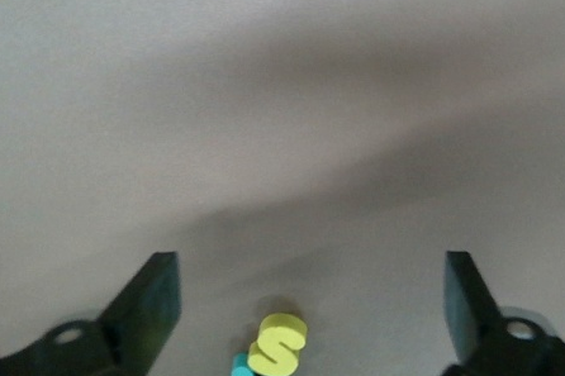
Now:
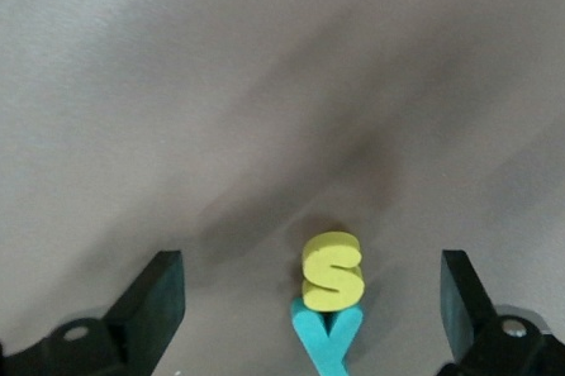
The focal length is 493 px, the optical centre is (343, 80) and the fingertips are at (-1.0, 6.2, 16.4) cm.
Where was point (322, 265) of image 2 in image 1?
[273, 339]
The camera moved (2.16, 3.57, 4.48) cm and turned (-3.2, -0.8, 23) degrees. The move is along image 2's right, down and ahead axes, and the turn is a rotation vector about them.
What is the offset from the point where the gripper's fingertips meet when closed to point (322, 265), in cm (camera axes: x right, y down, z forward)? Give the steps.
Same point in image 1: (273, 339)
Lens distortion: small
Without the rotation = (273, 339) rotated by (3.2, 0.8, -23) degrees = (380, 311)
Parallax in x = 380 − 322 = 58 px
Pixels from centre = 380 − 343 = 37 px
Depth = (focal length × move right − pixels from centre × move ahead) / parallax = (493 × 2.16 − 37 × 4.48) / 58 = (1064.88 − 165.76) / 58 = 899.12 / 58 = 15.5 cm
Right of the camera = (x − centre x) × depth / focal length = (322 − 343) × 15.5 / 493 = -0.7 cm
Down from the camera = (y − centre y) × depth / focal length = (265 − 80) × 15.5 / 493 = 5.8 cm
From the fingertips = (right, down, depth) − fingertips = (-0.7, 5.8, 15.5) − (-1.0, 6.2, 16.4) = (0.3, -0.4, -0.9) cm
Between the fingers? yes
